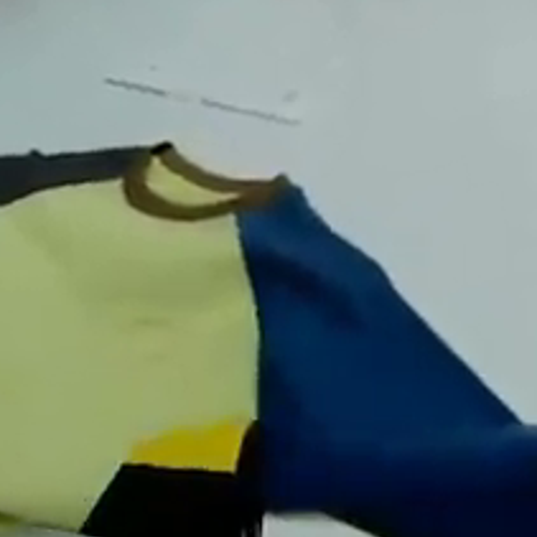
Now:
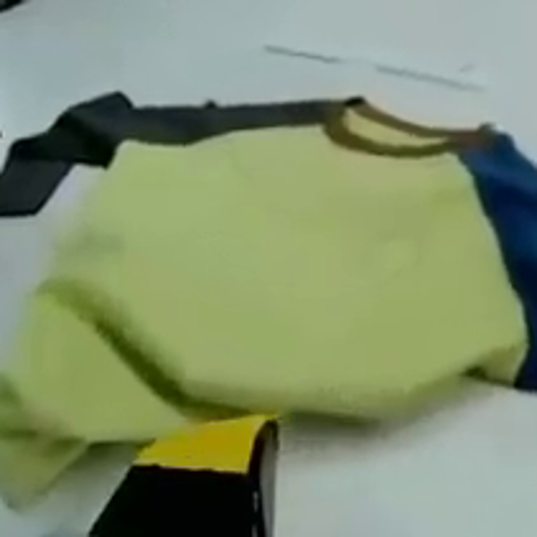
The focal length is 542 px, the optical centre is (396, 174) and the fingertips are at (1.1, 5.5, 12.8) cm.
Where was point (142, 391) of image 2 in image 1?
out of view
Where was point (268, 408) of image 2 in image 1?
[20, 515]
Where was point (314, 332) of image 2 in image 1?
[58, 440]
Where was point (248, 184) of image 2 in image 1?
[41, 256]
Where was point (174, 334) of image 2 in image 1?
out of view
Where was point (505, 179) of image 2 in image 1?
[274, 246]
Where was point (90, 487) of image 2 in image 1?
out of view
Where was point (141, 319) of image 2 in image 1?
out of view
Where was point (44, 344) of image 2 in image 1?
out of view
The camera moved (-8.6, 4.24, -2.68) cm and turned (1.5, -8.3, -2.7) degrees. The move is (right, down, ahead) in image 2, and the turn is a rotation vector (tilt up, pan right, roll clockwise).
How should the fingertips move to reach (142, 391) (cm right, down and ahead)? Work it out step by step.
Match in image 1: out of view, so can't triangulate
Estimated depth ≈ 18.8 cm
Right of the camera ≈ -10.2 cm
Down from the camera ≈ 8.7 cm
Offset = (right, down, depth) - fingertips = (-10.2, 8.7, 18.8) - (1.1, 5.5, 12.8) = (-11.3, 3.2, 6.0) cm
Between the fingers? no
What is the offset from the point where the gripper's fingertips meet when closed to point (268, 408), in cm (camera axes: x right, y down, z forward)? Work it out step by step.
Match in image 1: (20, 515)
Lens distortion: too large to triangulate
Estimated depth ≈ 18.8 cm
Right of the camera ≈ -4.8 cm
Down from the camera ≈ 8.9 cm
Offset = (right, down, depth) - fingertips = (-4.8, 8.9, 18.8) - (1.1, 5.5, 12.8) = (-5.9, 3.4, 6.0) cm
Between the fingers? no
